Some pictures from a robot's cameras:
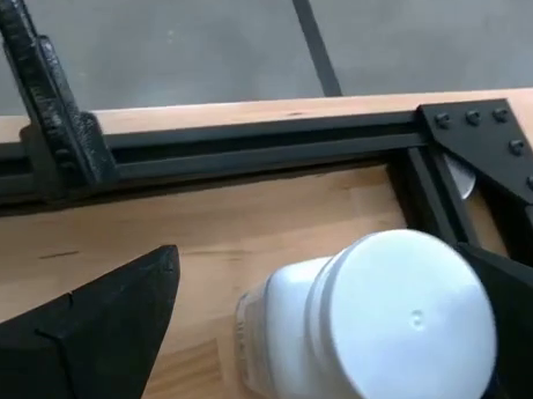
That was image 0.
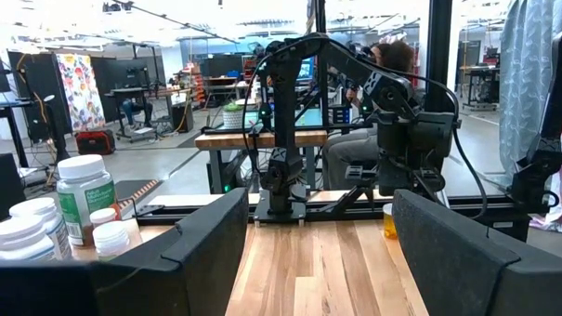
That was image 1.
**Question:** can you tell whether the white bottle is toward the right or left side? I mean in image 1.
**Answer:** left

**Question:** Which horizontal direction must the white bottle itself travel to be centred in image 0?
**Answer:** left

